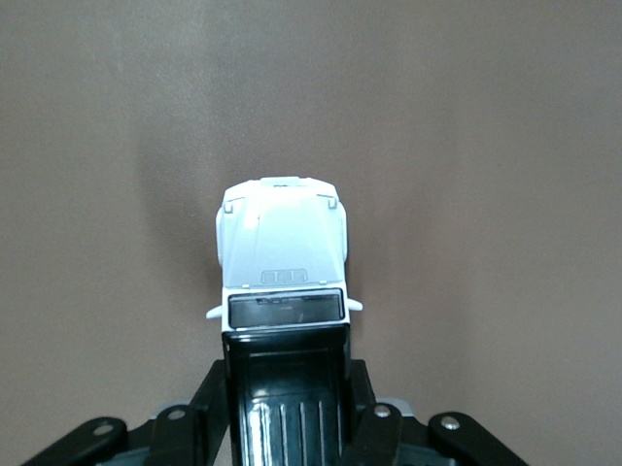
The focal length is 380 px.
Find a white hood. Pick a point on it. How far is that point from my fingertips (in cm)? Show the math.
Where the fingertips would meet: at (290, 379), depth ~ 16.4 cm
White hood: at (282, 244), depth ~ 14.2 cm
Forward = object depth - fingertip depth = 14.2 - 16.4 = -2.2 cm
Right of the fingertips ~ -0.2 cm
Down from the fingertips ~ -6.0 cm
Total distance = sqrt(forward**2 + right**2 + down**2) = sqrt((-2.2)**2 + (-0.2)**2 + (-6.0)**2) = 6.4 cm
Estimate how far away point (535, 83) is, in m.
0.18
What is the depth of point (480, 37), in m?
0.18
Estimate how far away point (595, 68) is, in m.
0.18
